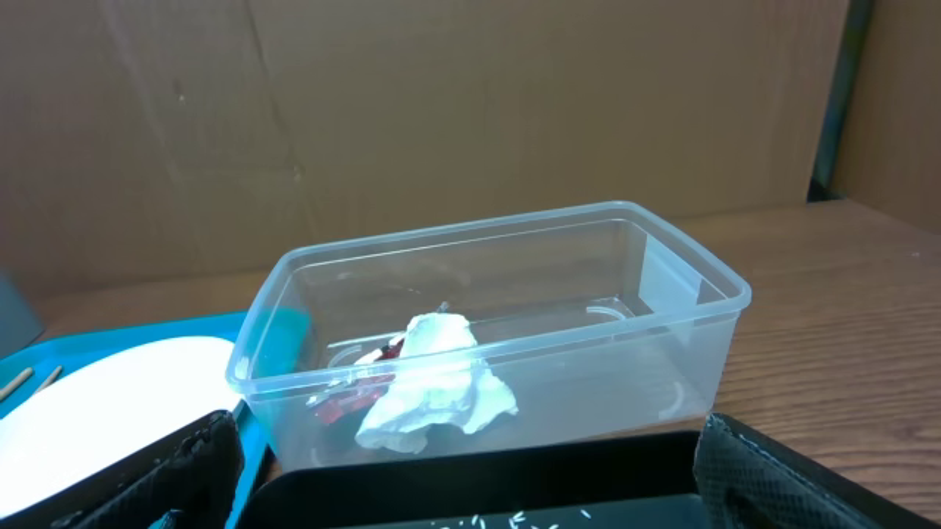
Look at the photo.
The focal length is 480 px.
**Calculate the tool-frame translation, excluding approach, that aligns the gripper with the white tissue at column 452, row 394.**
left: 9 millimeters, down: 120 millimeters

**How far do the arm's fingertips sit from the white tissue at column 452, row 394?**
196 millimeters

